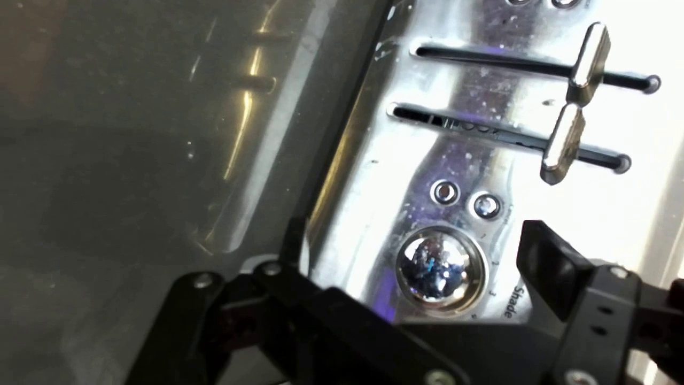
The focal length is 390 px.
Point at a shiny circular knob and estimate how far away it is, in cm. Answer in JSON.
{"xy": [440, 263], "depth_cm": 17.2}
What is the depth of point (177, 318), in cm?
9.4
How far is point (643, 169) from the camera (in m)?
0.157
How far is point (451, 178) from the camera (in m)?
0.188
